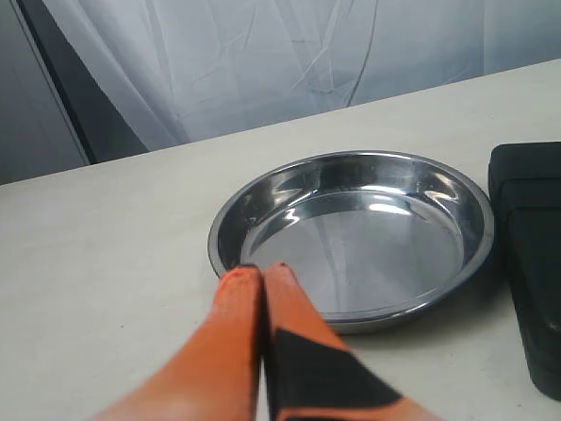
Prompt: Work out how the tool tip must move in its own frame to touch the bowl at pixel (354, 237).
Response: 0.085 meters right / 0.128 meters down / 0.269 meters forward

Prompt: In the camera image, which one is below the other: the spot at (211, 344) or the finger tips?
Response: the spot at (211, 344)

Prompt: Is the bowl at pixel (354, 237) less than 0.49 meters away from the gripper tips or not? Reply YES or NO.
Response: YES

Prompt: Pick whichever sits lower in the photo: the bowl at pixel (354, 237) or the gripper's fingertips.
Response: the gripper's fingertips

